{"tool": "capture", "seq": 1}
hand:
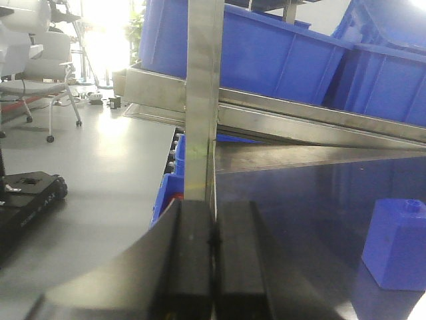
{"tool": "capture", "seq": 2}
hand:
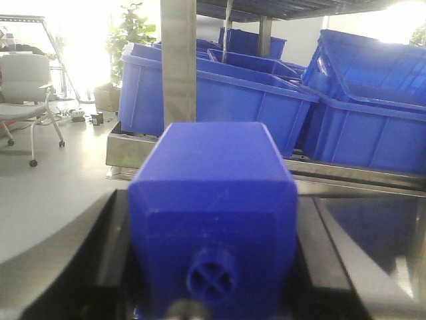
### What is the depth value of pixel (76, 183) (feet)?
Depth: 7.6 feet.

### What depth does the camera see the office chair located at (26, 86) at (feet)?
9.0 feet, roughly.

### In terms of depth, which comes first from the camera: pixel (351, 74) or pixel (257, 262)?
Pretty sure it's pixel (257, 262).

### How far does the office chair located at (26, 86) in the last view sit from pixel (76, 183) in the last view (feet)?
3.4 feet

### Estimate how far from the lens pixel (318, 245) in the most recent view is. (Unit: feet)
Its depth is about 0.3 feet.

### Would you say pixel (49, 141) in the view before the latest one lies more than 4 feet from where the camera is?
Yes.

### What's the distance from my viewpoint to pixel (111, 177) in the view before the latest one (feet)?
It's 6.9 feet away.

